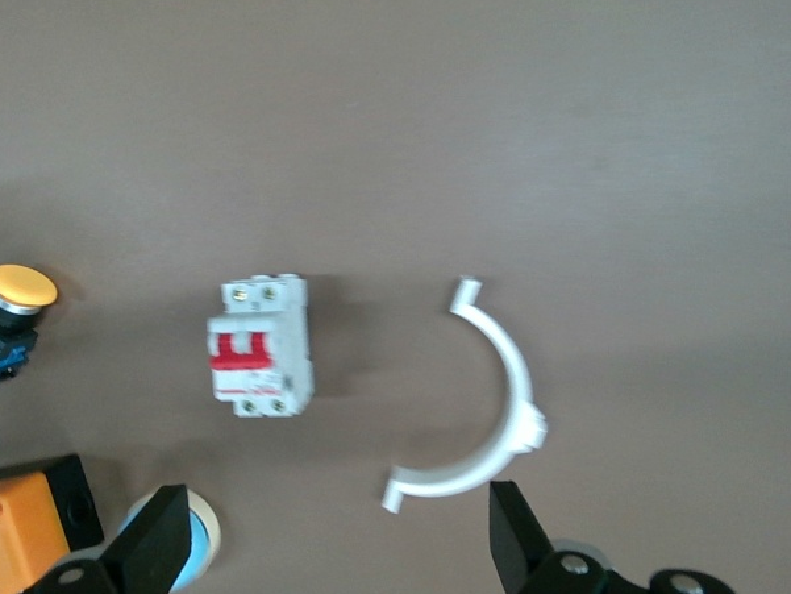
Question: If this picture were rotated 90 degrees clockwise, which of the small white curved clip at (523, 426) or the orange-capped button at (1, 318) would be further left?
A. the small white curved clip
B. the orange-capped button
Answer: A

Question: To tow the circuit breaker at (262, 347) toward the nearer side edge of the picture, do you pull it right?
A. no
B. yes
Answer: A

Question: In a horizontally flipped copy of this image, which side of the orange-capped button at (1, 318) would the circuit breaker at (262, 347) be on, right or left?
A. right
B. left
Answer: B

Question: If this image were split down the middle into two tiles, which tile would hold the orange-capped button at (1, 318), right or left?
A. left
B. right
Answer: A

